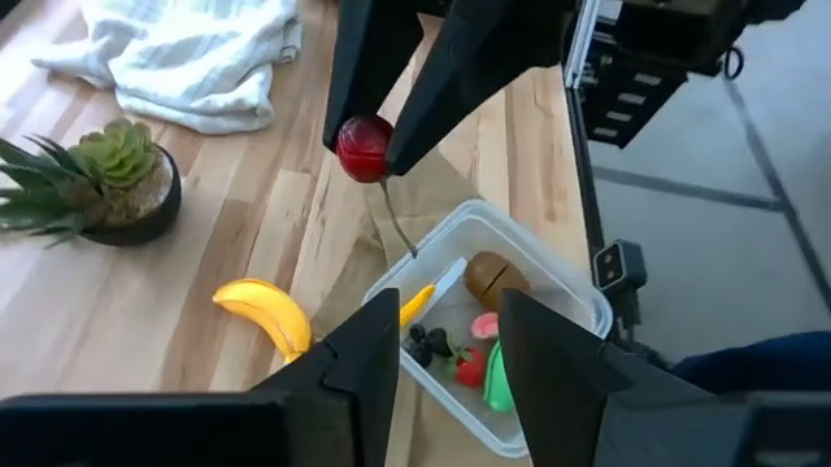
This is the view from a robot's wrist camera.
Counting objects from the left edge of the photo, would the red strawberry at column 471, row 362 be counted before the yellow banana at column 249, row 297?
no
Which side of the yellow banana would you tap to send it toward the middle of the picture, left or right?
left
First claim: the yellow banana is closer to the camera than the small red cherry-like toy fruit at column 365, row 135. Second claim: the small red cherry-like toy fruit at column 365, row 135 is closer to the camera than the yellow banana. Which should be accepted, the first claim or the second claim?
the second claim
